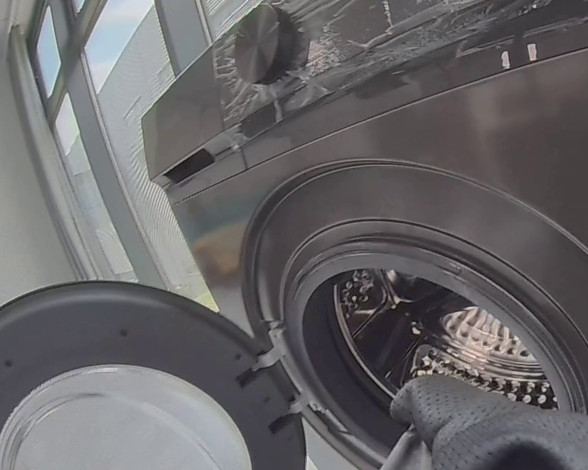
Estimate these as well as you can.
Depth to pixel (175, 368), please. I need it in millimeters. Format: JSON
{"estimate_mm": 414}
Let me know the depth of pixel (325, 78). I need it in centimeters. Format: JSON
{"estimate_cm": 24.2}
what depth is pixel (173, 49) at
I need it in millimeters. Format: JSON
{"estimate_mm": 1307}
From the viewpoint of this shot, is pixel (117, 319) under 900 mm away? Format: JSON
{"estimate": true}
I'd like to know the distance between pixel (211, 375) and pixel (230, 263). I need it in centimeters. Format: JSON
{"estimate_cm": 12.7}
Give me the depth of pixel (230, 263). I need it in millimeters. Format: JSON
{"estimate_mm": 445}
